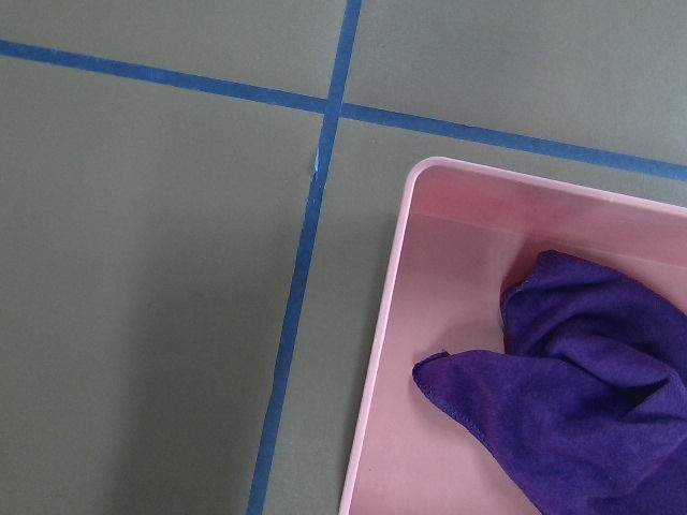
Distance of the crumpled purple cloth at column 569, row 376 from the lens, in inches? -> 11.4
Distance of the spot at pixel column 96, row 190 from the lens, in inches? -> 13.1
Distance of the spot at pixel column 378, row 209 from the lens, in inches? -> 13.1
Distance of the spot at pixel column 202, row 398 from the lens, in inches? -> 12.8
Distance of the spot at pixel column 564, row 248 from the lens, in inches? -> 12.9
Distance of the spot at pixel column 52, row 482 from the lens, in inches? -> 12.7
